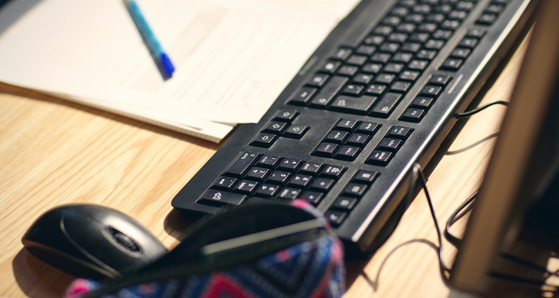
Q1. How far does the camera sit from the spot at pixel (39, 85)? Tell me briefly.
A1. Approximately 80.6cm.

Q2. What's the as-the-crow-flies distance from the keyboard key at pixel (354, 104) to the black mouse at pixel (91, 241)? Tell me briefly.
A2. About 23.5cm, straight-line.

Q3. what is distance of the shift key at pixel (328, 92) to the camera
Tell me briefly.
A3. Approximately 68.6cm.

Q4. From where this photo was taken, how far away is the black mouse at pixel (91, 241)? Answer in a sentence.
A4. I'd estimate 55.9cm.

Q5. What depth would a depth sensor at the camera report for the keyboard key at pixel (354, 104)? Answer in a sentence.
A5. It's 66.0cm away.

